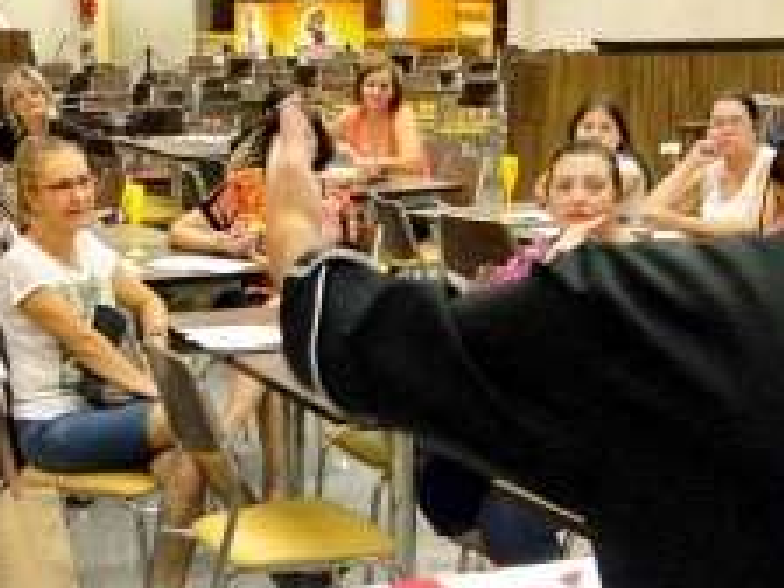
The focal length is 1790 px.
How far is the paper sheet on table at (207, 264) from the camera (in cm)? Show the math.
Edge pixels: (142, 263), (261, 270)
True size ≈ 36.6 cm
Apparent size = √((261 - 142)² + (270 - 263)²) = 119 px
Depth = focal length · true size / apparent size = 1790 · 36.6 / 119 = 550.5 cm
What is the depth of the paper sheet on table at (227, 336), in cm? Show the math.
Edge pixels: (179, 338), (282, 338)
True size ≈ 24.7 cm
Apparent size = 282 - 179 = 103 px
Depth = focal length · true size / apparent size = 1790 · 24.7 / 103 = 429.3 cm
